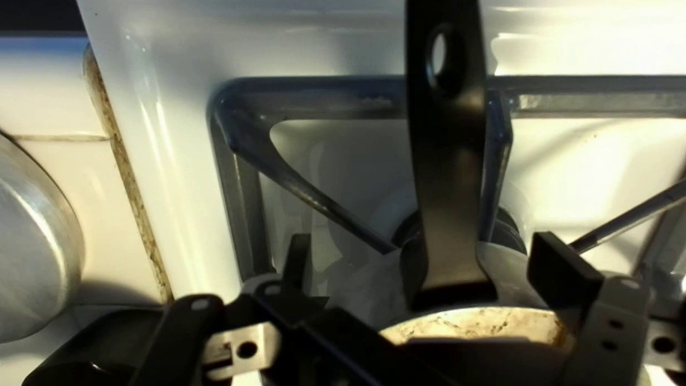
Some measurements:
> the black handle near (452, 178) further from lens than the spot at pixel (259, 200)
No.
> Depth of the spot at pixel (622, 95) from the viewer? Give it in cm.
17.7 cm.
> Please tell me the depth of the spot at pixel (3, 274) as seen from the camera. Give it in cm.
20.9 cm.
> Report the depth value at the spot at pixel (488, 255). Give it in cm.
16.8 cm.
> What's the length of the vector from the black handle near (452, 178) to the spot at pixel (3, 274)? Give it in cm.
22.7 cm.
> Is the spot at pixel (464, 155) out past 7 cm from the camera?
Yes.
